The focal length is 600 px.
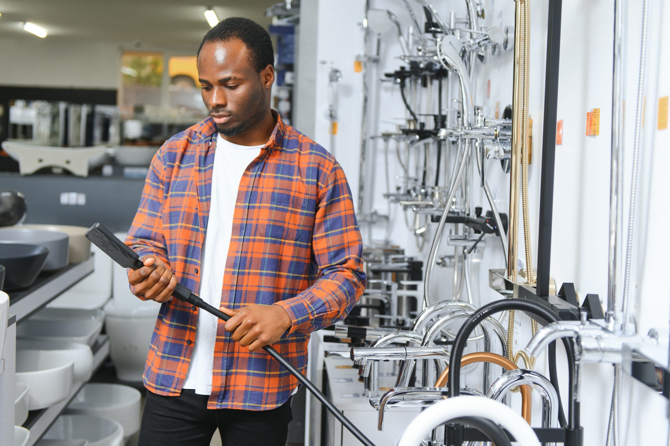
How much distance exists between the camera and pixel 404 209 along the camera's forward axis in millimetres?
2410

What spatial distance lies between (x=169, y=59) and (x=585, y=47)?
888 centimetres

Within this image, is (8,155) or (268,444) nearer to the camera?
(268,444)

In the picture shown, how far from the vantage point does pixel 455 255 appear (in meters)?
1.89

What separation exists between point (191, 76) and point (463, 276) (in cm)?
827

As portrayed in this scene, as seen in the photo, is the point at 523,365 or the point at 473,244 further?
the point at 473,244

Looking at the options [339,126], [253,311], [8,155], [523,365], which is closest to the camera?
[253,311]

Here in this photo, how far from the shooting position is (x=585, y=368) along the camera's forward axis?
3.73 feet

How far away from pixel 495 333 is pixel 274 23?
3.68m

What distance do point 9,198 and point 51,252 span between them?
49 centimetres

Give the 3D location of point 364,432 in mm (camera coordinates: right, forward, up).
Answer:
(83, 1662, -584)

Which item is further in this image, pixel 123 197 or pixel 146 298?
pixel 123 197

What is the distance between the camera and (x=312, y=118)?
3.27 m

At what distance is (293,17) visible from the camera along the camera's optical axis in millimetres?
3713

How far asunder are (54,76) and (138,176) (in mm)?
5991

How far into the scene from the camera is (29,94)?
8812mm

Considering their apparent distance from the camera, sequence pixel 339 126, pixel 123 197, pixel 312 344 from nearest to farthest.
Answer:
pixel 312 344 → pixel 339 126 → pixel 123 197

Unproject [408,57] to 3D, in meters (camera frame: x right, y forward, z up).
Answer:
(0.26, 2.12, 0.59)

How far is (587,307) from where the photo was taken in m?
1.06

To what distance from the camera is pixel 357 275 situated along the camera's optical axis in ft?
4.20

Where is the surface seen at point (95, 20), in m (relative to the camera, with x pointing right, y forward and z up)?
(-3.02, 7.52, 2.55)

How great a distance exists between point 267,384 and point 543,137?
74 centimetres

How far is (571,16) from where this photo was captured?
1.24 metres
